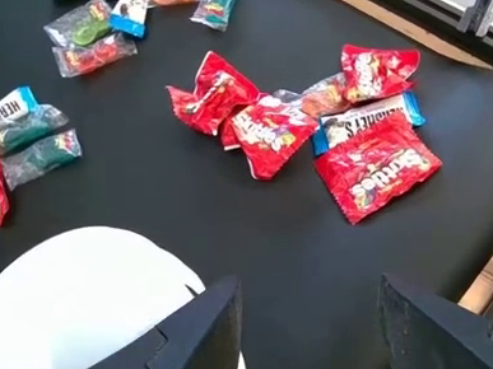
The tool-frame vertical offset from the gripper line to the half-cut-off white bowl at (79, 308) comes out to 3.6 inches down.
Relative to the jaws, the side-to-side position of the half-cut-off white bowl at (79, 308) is 5.4 inches left.
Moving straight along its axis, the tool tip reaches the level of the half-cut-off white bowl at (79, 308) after 5.1 inches.
